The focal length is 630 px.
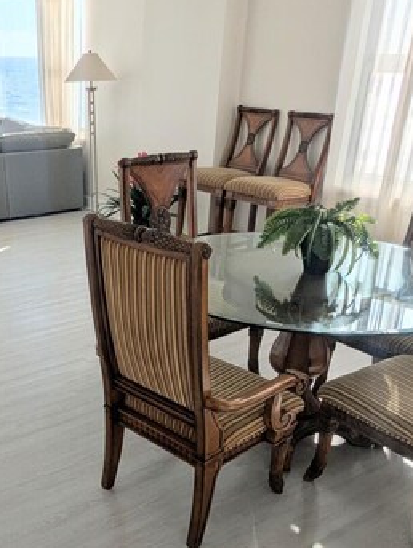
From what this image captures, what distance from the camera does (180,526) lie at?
2033 mm

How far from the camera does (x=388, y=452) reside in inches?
104

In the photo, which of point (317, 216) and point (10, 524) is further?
point (317, 216)

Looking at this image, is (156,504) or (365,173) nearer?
(156,504)

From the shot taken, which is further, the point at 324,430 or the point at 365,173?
the point at 365,173

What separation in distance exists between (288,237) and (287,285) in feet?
0.65

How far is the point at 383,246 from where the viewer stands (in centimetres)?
296

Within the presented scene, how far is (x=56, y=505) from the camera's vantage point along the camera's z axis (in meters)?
2.06

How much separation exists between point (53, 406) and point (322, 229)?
54.2 inches

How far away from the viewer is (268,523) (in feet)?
6.89

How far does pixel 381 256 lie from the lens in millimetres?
2846

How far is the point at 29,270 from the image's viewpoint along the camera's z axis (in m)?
4.62

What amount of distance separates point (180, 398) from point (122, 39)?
5032 millimetres

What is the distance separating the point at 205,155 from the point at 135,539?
153 inches

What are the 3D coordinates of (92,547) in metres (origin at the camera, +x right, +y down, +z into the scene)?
(-0.37, 0.89, 1.89)

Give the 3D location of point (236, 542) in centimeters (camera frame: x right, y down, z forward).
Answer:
(10, 89, 199)

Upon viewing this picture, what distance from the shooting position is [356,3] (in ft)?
14.6

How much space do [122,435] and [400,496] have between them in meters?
1.04

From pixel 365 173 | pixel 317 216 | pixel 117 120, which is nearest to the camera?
pixel 317 216

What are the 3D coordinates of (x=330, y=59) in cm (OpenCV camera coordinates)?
(77, -137, 474)

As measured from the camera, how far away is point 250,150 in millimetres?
5176

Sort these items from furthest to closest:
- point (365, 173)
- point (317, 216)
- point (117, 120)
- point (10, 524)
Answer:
1. point (117, 120)
2. point (365, 173)
3. point (317, 216)
4. point (10, 524)

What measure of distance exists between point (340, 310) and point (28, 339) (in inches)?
75.6
